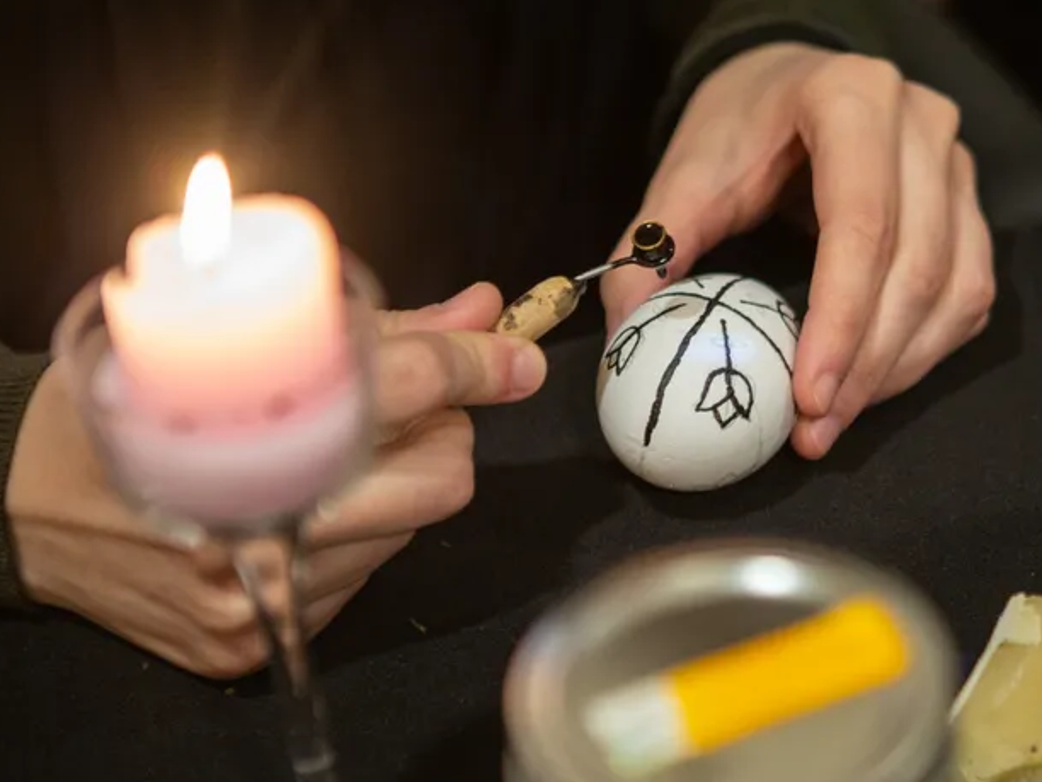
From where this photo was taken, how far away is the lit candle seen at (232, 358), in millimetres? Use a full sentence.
The camera sees the lit candle seen at (232, 358) at a depth of 524 mm.
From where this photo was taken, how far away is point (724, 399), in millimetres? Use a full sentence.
The camera sees point (724, 399) at a depth of 714 mm.
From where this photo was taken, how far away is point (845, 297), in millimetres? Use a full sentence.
The camera sees point (845, 297) at a depth of 744 mm.
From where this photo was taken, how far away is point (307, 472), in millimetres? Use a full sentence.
The camera sees point (307, 472) at a depth of 540 mm.
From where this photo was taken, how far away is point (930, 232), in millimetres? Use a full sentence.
The camera sees point (930, 232) at a depth of 783 mm.
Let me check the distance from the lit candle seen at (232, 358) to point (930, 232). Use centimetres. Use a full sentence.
The lit candle seen at (232, 358) and point (930, 232) are 29.7 cm apart.
